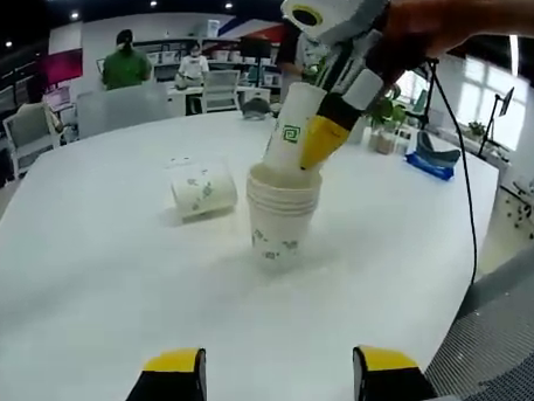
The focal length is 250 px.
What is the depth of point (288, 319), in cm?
23.0
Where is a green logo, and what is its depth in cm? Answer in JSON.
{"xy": [291, 132], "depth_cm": 20.0}
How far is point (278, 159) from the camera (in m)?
0.214
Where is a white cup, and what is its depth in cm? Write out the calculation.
Location: (203, 187)
Opposite edges: (173, 193), (233, 180)
Size in the image = √((233 - 173)² + (193 - 180)²) = 61 px
Physical size ≈ 8.6 cm
Distance = focal length · physical size / size in the image = 250 · 8.6 / 61 = 35.2 cm
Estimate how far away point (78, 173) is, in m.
0.467
